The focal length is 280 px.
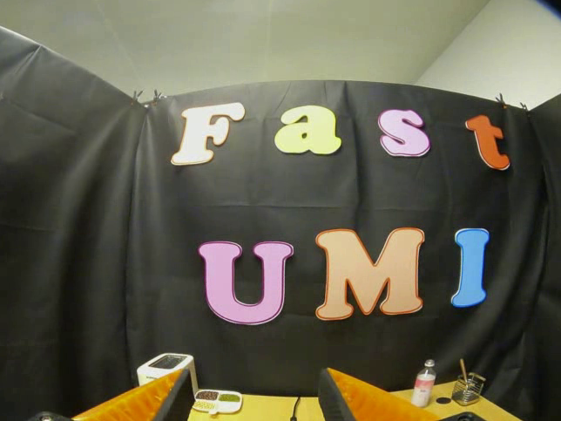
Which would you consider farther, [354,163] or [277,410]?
[354,163]

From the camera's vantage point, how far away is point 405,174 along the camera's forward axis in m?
0.86

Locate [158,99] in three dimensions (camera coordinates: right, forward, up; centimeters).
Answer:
(-54.9, 112.4, 61.1)

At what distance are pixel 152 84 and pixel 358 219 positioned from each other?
1.69 metres

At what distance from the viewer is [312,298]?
784 mm

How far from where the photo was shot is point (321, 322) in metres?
0.76

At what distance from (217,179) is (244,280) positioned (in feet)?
1.29

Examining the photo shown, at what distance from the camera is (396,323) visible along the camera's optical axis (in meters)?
0.74

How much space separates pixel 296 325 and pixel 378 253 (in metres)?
0.35

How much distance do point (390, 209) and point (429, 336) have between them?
490mm

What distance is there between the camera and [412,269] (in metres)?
0.78

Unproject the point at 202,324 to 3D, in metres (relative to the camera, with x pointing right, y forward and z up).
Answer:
(-0.248, 0.794, -0.410)

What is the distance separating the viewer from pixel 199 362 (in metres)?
0.76

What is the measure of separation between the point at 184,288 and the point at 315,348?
18.69 inches

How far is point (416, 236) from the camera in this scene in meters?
0.80

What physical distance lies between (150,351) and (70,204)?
0.62 m

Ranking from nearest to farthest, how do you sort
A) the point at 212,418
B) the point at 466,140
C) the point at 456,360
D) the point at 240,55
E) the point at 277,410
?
the point at 212,418 < the point at 277,410 < the point at 456,360 < the point at 466,140 < the point at 240,55

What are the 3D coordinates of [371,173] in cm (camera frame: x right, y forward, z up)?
(29.6, 87.1, 14.5)

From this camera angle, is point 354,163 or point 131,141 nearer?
point 354,163

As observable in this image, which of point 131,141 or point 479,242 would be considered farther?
point 131,141

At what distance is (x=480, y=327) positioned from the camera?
2.309 feet

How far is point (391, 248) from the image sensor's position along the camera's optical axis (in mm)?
789

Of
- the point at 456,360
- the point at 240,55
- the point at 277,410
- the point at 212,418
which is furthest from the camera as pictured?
the point at 240,55
